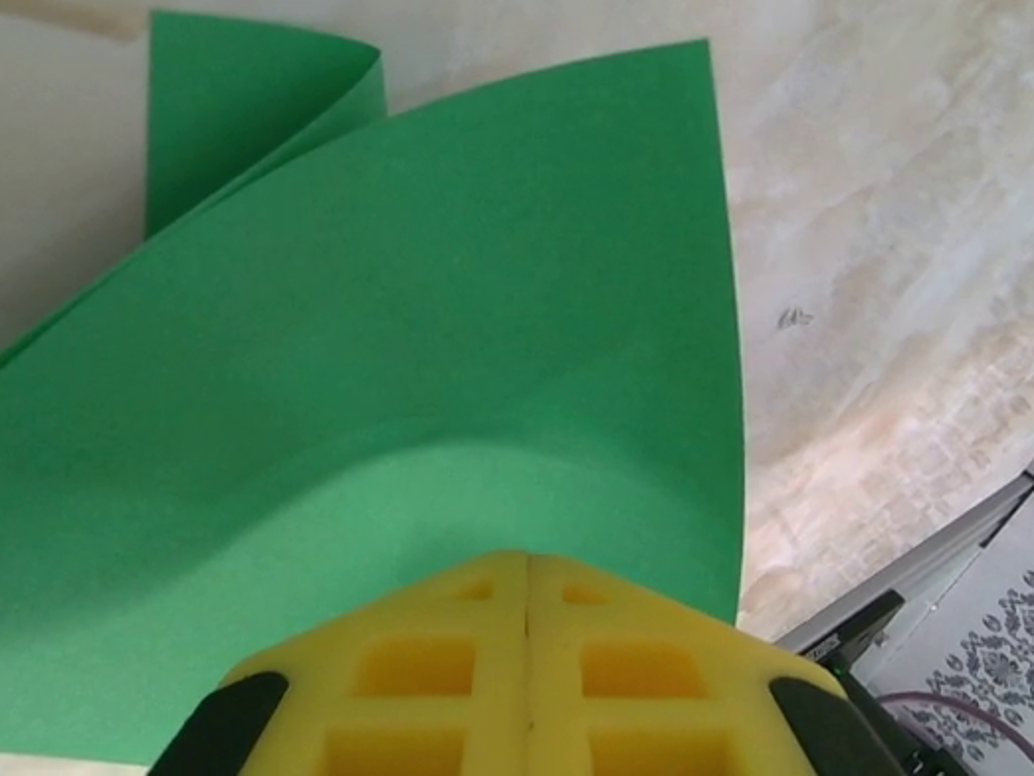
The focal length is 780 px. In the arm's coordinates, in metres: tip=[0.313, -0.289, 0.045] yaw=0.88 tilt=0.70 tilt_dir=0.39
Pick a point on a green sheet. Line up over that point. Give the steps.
Green sheet: pixel (405, 345)
Where the gripper would land: (430, 466)
Gap right in the image ≈ 0.000 m
Gap up in the image ≈ 0.022 m
Image right, in the arm's axes = (cos(yaw), sin(yaw)) = (cos(0.88), sin(0.88)) = (0.637, 0.771)
Image up, in the arm's axes = (-sin(yaw), cos(yaw)) = (-0.771, 0.637)
Move = gap right × image right + gap up × image up = 0.000 × (0.637, 0.771) + 0.022 × (-0.771, 0.637) = (-0.017, 0.014) m
Goal = tip + move = (0.313, -0.289) + (-0.017, 0.014) = (0.296, -0.275) m
Distance to move = √((-0.017)² + 0.014²) = 0.022 m
Lined up before moving (within 0.02 m)? 0.022 ≥ 0.02, so no
